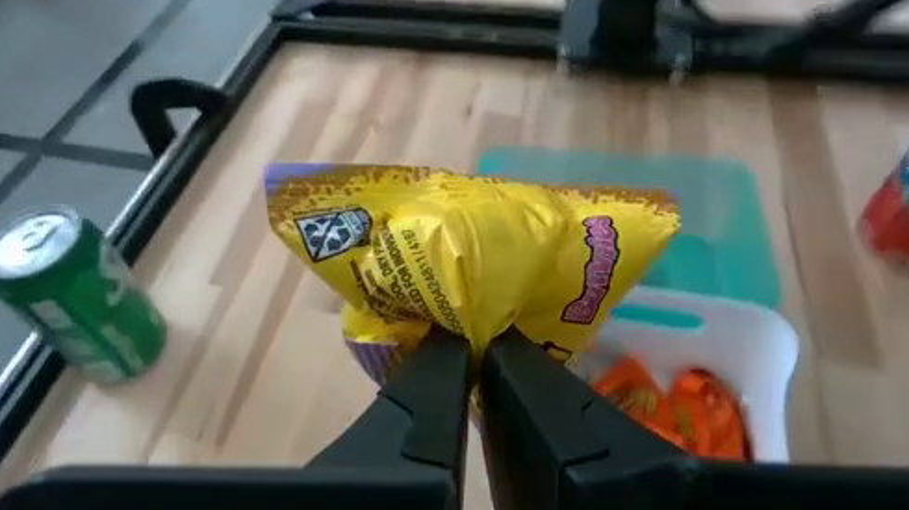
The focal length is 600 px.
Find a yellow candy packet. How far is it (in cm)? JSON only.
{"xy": [460, 260], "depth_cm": 9.6}
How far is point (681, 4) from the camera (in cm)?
59.5
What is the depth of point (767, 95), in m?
0.555
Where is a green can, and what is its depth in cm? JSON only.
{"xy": [82, 295], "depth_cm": 34.5}
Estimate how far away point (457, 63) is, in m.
0.624
